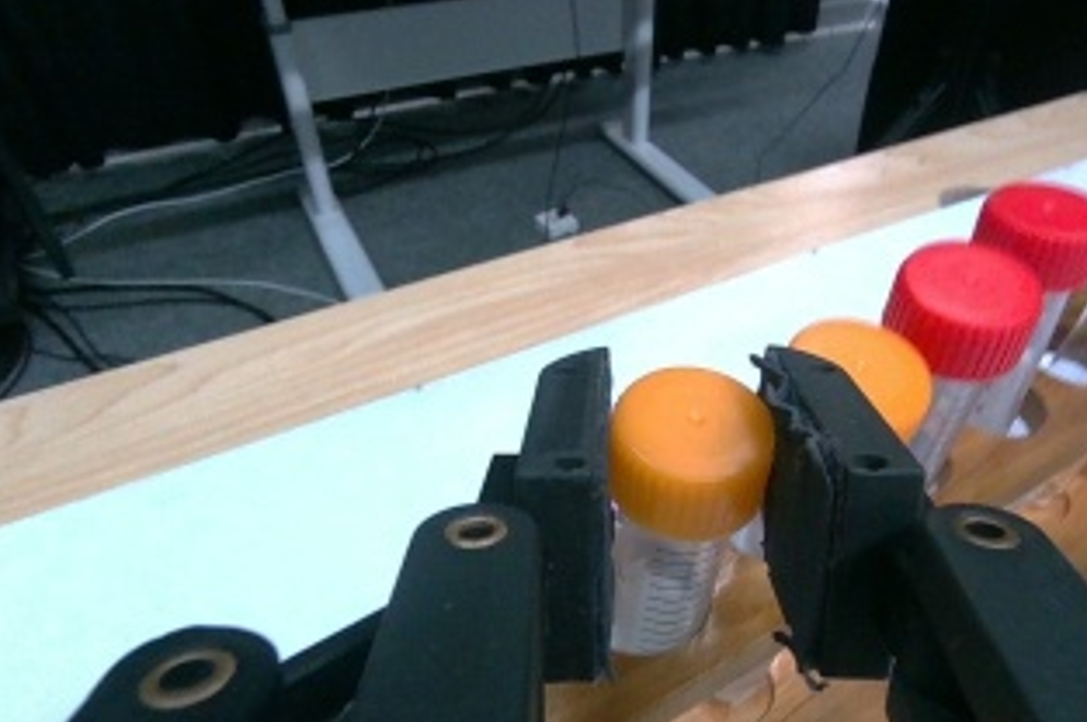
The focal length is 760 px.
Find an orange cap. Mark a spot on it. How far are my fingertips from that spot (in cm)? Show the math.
Where the fingertips would meet: at (678, 439), depth: about 11.4 cm
Orange cap: at (689, 421), depth: about 9.4 cm
Forward = object depth - fingertip depth = 9.4 - 11.4 = -2.0 cm
Right of the fingertips: about 0.0 cm
Down from the fingertips: about -0.3 cm
Distance = sqrt(forward^2 + right^2 + down^2) = sqrt((-2.0)^2 + 0.0^2 + (-0.3)^2) = 2.0 cm
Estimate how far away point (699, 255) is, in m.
0.400
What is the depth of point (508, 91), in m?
2.148
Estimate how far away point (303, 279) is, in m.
1.444
